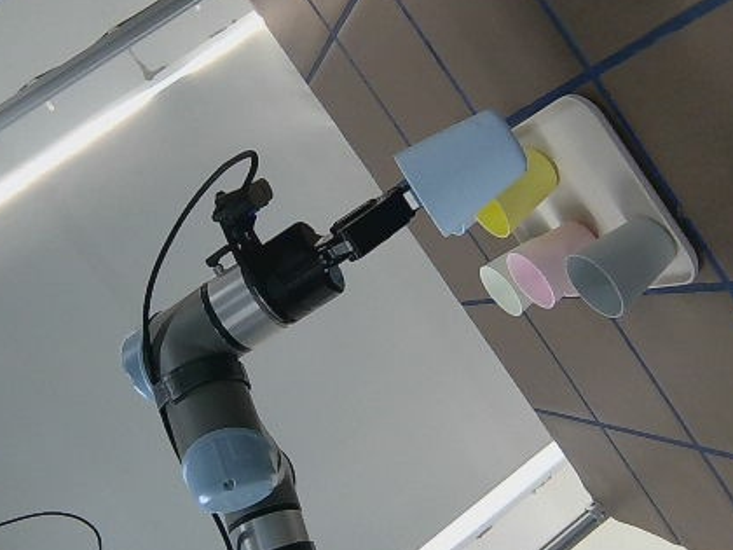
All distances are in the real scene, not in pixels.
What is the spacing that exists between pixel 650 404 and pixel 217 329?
0.63m

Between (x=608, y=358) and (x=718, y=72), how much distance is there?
0.54 meters

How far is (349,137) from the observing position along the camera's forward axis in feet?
4.67

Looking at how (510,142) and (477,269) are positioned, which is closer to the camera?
(510,142)

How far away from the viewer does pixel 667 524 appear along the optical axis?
128.8 cm

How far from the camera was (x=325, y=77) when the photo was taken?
1346mm

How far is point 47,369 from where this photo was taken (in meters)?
2.36

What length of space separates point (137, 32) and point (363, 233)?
0.91 meters

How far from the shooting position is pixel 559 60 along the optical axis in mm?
791

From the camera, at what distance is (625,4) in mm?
673

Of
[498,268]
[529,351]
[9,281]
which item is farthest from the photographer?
[9,281]

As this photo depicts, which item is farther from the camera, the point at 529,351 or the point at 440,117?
the point at 529,351

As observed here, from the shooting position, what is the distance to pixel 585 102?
2.587 ft

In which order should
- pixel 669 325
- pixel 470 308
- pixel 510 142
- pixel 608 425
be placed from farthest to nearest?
1. pixel 470 308
2. pixel 608 425
3. pixel 669 325
4. pixel 510 142

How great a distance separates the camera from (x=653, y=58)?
68.4 centimetres

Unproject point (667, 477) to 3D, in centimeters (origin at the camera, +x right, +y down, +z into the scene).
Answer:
(42.8, 28.9, 117.4)

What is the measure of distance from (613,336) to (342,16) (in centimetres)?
56.1

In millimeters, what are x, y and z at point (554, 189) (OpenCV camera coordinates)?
(208, -95, 924)

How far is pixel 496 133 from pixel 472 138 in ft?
0.07

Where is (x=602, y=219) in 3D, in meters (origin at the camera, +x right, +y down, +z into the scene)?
(0.253, -0.059, 0.894)

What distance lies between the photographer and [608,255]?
2.604 feet

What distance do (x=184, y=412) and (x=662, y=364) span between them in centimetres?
59.0

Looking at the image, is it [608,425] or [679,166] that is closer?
[679,166]
